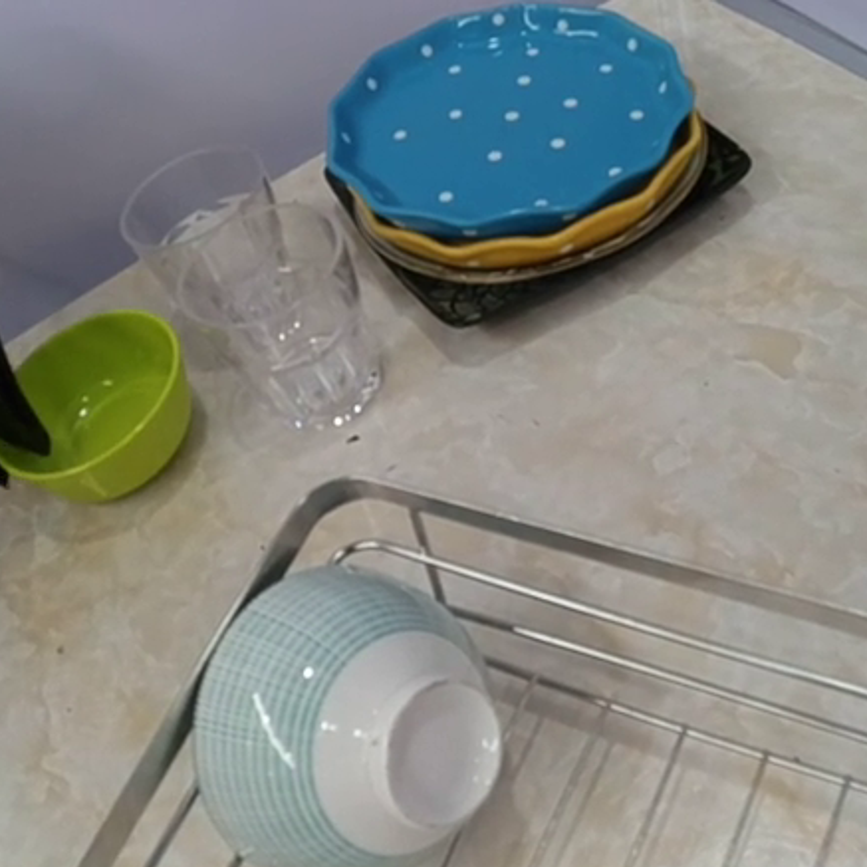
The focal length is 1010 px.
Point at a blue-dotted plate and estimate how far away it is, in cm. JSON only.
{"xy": [502, 108], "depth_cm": 54.3}
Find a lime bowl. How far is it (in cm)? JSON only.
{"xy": [98, 407], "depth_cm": 56.0}
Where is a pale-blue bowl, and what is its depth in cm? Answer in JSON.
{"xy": [326, 727], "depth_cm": 29.4}
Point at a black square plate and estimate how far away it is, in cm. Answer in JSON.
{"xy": [701, 169], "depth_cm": 50.3}
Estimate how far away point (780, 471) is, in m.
0.427
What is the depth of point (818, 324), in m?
0.468
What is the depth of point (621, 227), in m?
0.486
